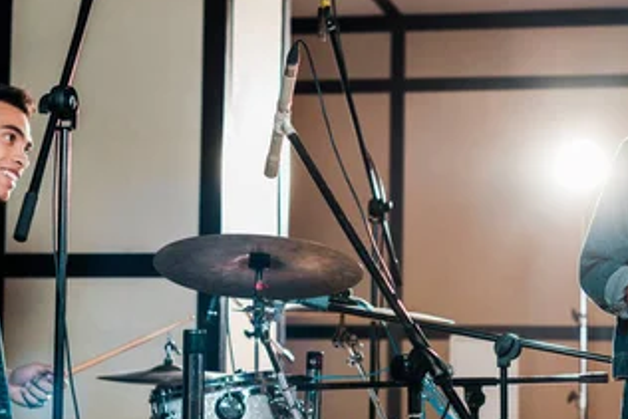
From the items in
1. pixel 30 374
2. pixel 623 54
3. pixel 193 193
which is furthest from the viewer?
pixel 623 54

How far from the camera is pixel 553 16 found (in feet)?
28.6

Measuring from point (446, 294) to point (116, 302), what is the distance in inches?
147

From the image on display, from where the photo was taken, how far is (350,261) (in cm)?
360

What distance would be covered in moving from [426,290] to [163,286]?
3707 millimetres

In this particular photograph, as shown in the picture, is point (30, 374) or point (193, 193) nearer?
point (30, 374)

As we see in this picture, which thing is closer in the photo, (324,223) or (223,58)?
(223,58)

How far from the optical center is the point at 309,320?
8.81m

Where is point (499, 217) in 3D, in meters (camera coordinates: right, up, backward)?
(1.13, -0.05, -8.72)

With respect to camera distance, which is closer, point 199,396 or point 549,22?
point 199,396

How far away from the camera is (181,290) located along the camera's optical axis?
5276 millimetres

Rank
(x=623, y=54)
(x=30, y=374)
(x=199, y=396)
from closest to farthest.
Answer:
1. (x=199, y=396)
2. (x=30, y=374)
3. (x=623, y=54)

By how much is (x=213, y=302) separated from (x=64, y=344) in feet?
6.74

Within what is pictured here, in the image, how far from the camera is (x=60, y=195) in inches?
116

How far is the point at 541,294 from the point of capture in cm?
857

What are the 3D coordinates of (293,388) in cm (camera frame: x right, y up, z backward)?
(-5, -44, -356)

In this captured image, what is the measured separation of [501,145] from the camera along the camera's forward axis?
8.74 metres

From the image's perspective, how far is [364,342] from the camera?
28.5 feet

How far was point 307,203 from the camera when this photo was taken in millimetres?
9010

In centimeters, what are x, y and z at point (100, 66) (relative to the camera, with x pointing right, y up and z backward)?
(-80, 53, -544)

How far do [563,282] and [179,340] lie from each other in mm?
3678

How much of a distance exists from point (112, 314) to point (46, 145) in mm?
2299

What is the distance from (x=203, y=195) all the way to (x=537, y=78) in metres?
3.98
